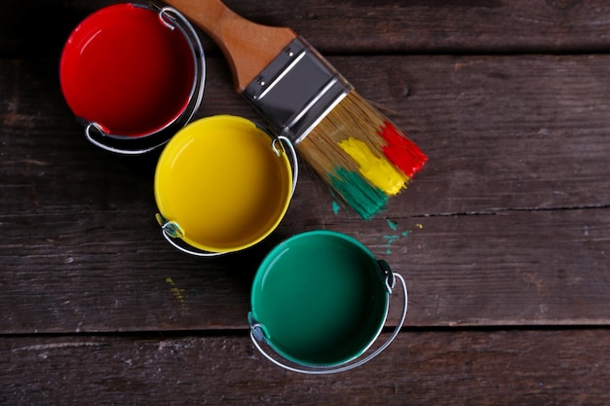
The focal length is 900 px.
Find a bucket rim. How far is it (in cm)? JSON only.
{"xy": [203, 132], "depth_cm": 53.5}
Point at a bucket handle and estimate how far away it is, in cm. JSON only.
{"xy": [334, 370], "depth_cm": 55.0}
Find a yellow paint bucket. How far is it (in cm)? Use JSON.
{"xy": [223, 185], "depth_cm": 53.6}
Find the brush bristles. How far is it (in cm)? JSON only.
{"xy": [361, 155], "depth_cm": 54.2}
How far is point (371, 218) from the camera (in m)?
0.56
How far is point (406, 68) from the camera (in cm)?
56.5
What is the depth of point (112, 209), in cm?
55.9
